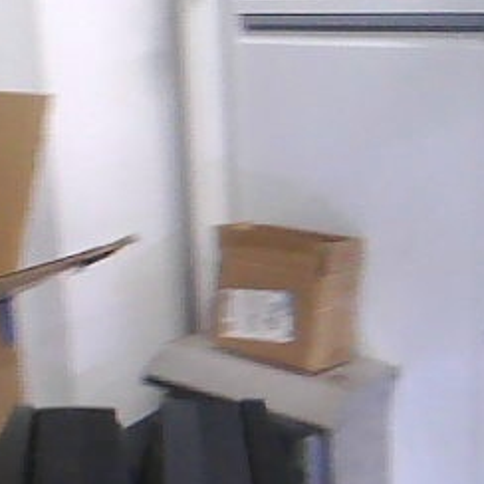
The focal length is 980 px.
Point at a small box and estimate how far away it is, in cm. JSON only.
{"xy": [288, 280], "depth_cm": 144.8}
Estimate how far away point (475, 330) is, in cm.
138.3
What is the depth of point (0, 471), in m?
0.099
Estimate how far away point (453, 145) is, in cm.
133.3
